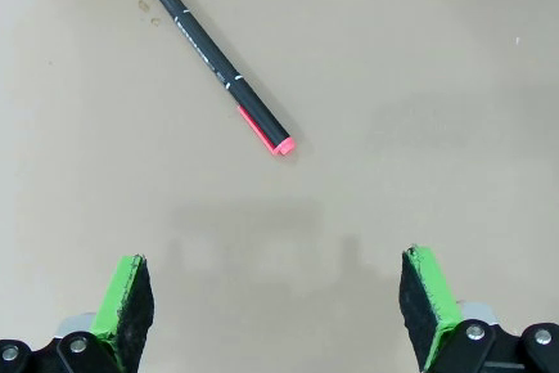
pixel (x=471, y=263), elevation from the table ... 0.0 centimeters
